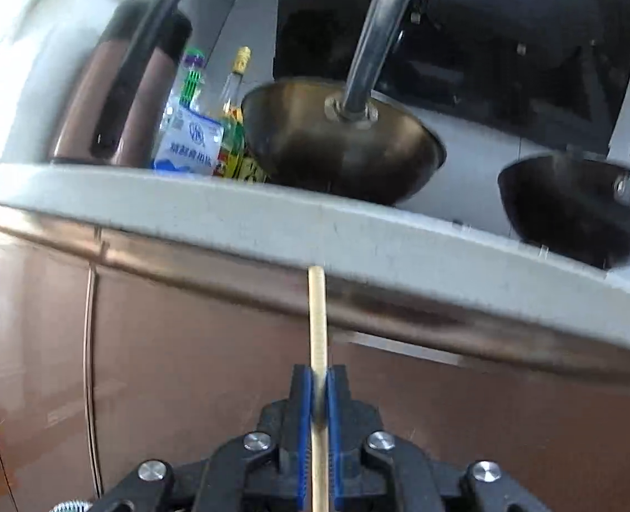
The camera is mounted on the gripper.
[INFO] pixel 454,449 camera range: 20.2 cm.
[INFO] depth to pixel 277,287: 22.0 cm.
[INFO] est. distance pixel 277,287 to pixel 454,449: 17.2 cm.
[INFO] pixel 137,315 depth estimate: 23.8 cm.
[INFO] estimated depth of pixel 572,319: 18.2 cm.
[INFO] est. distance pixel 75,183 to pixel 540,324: 38.5 cm.
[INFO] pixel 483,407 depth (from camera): 19.9 cm.
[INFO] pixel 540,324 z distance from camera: 18.9 cm.
